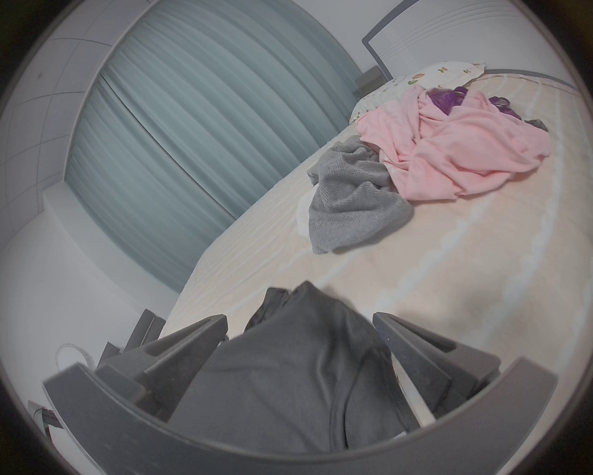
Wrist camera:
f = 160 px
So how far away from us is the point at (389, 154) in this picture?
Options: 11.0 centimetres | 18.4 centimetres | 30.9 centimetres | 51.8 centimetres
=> 18.4 centimetres
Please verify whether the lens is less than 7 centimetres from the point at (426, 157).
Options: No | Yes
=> No
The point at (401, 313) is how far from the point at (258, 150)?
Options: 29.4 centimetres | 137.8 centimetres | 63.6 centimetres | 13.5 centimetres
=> 137.8 centimetres
